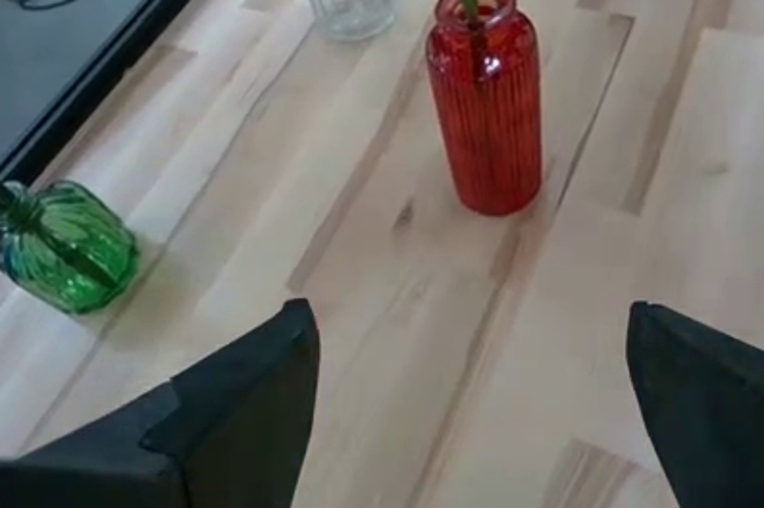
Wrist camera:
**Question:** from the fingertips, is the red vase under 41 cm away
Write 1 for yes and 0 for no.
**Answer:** 1

